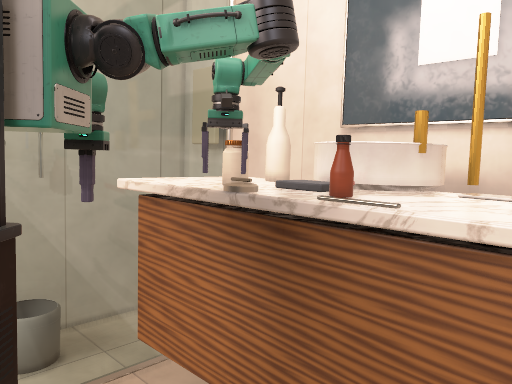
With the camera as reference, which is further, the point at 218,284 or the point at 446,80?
the point at 446,80

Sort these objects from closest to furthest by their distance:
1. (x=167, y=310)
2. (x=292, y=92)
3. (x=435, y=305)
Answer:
(x=435, y=305), (x=167, y=310), (x=292, y=92)

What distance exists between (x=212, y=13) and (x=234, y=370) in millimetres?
895

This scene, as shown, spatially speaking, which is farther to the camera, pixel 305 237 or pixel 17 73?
pixel 305 237

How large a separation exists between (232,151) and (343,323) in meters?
0.548

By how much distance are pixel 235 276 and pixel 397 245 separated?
0.472m

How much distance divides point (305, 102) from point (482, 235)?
1532mm

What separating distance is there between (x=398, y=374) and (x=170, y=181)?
0.857 metres

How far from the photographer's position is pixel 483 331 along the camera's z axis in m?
0.685

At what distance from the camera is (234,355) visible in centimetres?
112.2

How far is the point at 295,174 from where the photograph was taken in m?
2.129

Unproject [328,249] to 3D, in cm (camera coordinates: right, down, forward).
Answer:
(15.6, 12.3, 89.4)

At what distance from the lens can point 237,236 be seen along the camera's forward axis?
1.095 metres

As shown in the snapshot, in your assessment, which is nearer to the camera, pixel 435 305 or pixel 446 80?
pixel 435 305

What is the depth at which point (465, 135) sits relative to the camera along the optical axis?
5.094 ft

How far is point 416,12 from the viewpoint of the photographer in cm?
164.2

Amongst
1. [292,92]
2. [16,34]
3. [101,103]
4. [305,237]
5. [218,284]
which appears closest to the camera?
[16,34]

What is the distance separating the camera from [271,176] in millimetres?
1484

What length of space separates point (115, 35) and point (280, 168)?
897 mm

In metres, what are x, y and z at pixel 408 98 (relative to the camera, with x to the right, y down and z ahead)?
(0.615, -0.377, 1.678)

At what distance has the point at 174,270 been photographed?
1.306 m

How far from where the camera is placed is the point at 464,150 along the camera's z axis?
5.108ft

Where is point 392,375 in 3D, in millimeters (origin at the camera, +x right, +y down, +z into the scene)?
(263, 353, 801)
